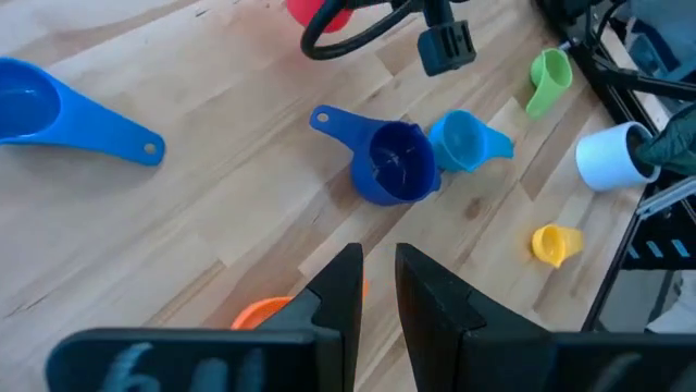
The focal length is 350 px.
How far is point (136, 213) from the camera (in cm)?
29.5
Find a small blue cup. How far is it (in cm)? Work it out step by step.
Position in the image: (393, 164)
Edges: (351, 167), (410, 124)
Size in pixels = sqrt((410 - 351)^2 + (167 - 124)^2) = 73 px
Real size: about 7.8 cm
Depth = focal length * real size / size in pixels = 350 * 7.8 / 73 = 37.4 cm
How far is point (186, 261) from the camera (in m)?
0.305
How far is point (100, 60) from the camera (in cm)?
30.4
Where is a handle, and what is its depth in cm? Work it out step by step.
Position in the image: (351, 129)
Edges: (310, 119), (370, 136)
Size in pixels = sqrt((370 - 310)^2 + (136 - 119)^2) = 62 px
Real size: about 6.1 cm
Depth = focal length * real size / size in pixels = 350 * 6.1 / 62 = 34.4 cm
